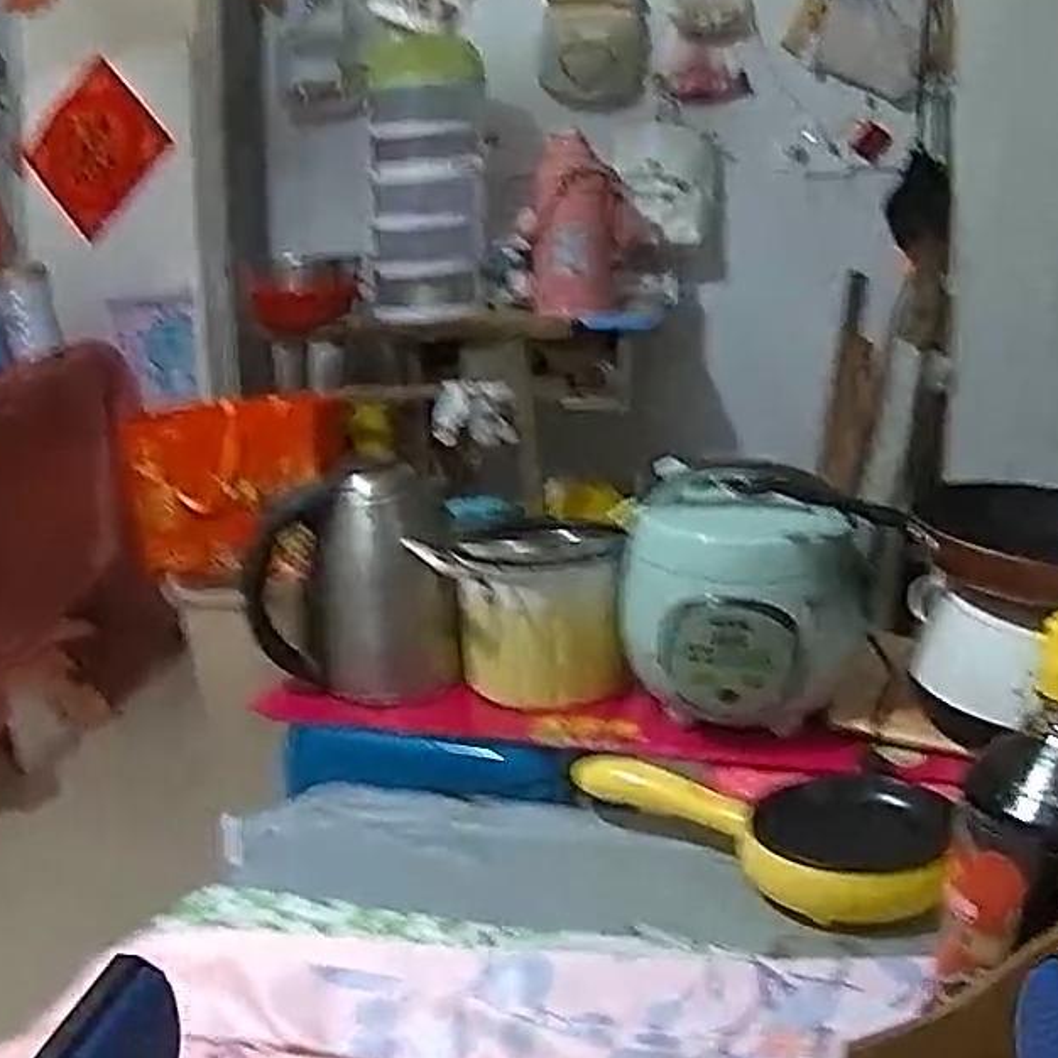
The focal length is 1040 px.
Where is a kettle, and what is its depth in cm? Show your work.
Location: (376, 629)
Edges: (338, 469), (357, 702)
Size in the image = sqrt((357 - 338)^2 + (702 - 469)^2) = 234 px
Real size ≈ 22.6 cm
Distance = focal length * real size / size in the image = 1040 * 22.6 / 234 = 100.4 cm
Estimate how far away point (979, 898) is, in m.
0.302
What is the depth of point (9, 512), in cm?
160.3
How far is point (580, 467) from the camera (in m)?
2.279
